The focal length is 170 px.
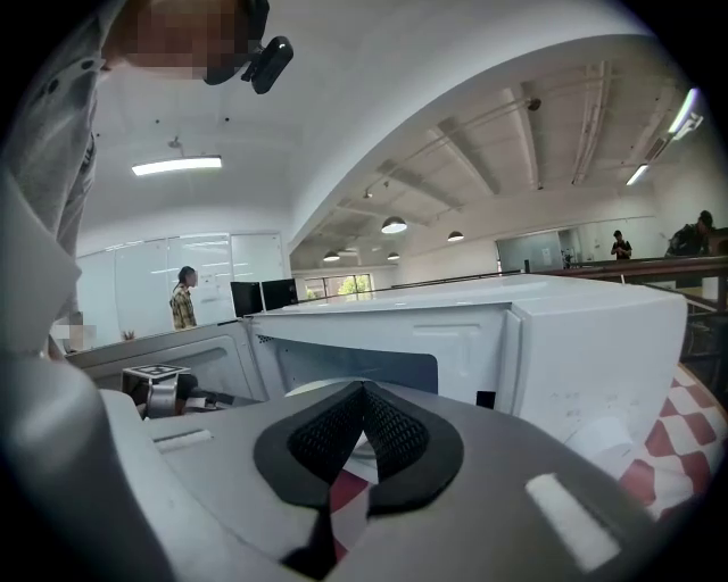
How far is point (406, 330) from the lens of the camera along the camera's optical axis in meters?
0.114

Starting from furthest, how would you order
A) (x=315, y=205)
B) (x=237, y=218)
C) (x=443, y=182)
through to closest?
(x=443, y=182) > (x=237, y=218) > (x=315, y=205)

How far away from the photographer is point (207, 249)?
2367 mm

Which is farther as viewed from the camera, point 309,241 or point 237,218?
point 309,241

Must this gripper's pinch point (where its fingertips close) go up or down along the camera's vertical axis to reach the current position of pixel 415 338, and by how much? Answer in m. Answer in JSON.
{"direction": "up", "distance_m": 0.023}

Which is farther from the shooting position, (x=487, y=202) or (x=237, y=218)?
(x=487, y=202)

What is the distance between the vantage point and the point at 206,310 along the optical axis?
241.1 cm

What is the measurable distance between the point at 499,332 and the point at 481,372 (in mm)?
29

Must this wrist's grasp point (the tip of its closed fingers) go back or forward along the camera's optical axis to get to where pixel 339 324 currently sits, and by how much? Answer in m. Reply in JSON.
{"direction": "forward", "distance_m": 0.038}

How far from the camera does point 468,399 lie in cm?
9.7

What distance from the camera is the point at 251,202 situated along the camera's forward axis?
2702 millimetres

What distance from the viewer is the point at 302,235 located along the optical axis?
117.46 inches

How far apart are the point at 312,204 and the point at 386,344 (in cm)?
261.6

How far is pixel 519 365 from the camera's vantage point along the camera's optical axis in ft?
0.214

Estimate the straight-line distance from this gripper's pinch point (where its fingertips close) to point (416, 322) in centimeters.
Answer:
5.4

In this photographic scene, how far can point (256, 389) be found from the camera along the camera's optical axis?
0.834 ft

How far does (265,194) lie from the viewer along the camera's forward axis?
2.827 metres

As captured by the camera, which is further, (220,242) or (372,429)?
(220,242)

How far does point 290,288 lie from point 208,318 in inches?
83.75

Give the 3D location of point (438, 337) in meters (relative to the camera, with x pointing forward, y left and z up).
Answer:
(0.103, -0.047, -0.028)

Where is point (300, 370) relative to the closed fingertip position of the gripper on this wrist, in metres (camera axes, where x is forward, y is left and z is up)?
(0.252, 0.137, -0.120)

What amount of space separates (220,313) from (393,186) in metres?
4.500

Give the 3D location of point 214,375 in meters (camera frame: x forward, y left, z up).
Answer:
(0.195, 0.225, -0.123)

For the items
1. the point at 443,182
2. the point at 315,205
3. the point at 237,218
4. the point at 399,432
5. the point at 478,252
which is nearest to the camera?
the point at 399,432

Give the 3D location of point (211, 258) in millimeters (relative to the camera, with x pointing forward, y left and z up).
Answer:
(2418, 2714, 624)

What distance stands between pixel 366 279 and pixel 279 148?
13.616 feet

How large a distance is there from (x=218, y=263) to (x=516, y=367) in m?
3.667
